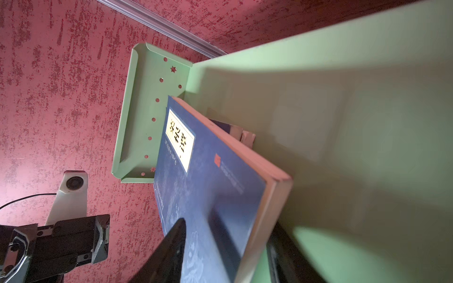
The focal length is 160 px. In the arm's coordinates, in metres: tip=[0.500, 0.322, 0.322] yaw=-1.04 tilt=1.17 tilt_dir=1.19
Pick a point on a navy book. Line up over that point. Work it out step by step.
Navy book: at (219, 187)
Where the gripper would land: (222, 228)
Offset right in the picture ≈ 0.012 m
Offset up in the picture ≈ 0.021 m
Picture right, in the arm's axes = (cos(yaw), sin(yaw)) = (cos(-1.04), sin(-1.04)) = (0.506, -0.862)
Picture up, in the arm's axes = (-sin(yaw), cos(yaw)) = (0.862, 0.506)
Move = offset right × picture right + offset up × picture up = 0.012 × (0.506, -0.862) + 0.021 × (0.862, 0.506) = (0.024, 0.000) m
New position = tip + move = (0.500, 0.322) + (0.024, 0.000) = (0.524, 0.322) m
Distance to move = √(0.024² + 0.000²) = 0.024 m
Lined up before the move (within 0.02 m)? 0.024 ≥ 0.02, so no
